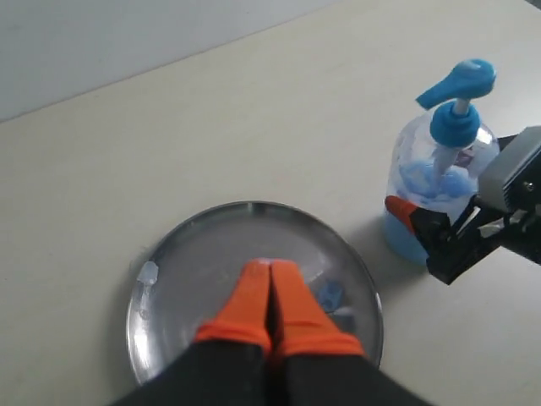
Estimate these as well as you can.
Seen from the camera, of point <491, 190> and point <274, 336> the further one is point <491, 190>.
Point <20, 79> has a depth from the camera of 21.4 inches.
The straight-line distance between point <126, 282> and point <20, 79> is 12.1 inches.
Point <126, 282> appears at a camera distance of 17.7 inches.
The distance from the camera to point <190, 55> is 26.4 inches.
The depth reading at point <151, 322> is 16.5 inches.
